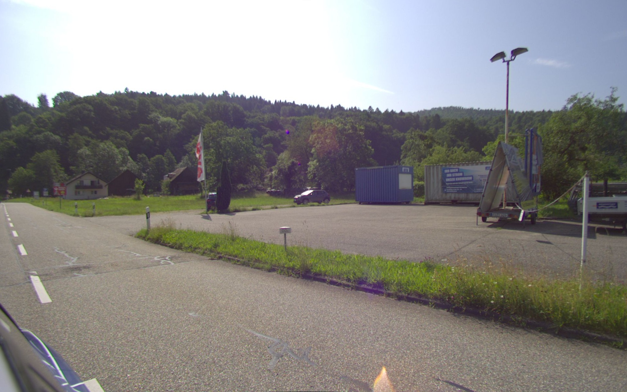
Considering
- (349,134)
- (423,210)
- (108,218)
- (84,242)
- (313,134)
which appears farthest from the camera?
(313,134)

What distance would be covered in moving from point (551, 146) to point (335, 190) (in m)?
27.1

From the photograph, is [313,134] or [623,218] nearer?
[623,218]

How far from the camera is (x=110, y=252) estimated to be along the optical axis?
32.3 ft

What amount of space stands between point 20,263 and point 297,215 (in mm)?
12318

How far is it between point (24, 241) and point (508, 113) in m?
19.9

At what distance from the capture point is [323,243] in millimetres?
9450

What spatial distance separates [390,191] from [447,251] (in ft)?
57.7

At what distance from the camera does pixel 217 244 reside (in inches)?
358

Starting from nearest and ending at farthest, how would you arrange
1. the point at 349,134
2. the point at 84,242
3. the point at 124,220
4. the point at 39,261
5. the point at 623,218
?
the point at 39,261 < the point at 623,218 < the point at 84,242 < the point at 124,220 < the point at 349,134

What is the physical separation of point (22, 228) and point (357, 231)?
18244mm

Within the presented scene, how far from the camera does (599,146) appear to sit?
99.2 feet

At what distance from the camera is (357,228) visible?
12.2m

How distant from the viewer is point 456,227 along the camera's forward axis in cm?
1156

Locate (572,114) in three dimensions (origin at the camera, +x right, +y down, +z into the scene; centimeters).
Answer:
(2391, -708, 2948)

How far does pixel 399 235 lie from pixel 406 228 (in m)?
1.61

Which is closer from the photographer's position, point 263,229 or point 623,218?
point 623,218

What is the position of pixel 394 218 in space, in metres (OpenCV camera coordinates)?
(4.10, 1.09, 15.56)

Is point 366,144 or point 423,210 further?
point 366,144

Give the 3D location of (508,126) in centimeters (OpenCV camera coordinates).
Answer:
(850, -280, 1381)

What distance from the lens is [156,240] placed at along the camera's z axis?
11850 millimetres

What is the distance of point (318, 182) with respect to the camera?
55.5 meters

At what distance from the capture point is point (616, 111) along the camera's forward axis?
92.2 ft
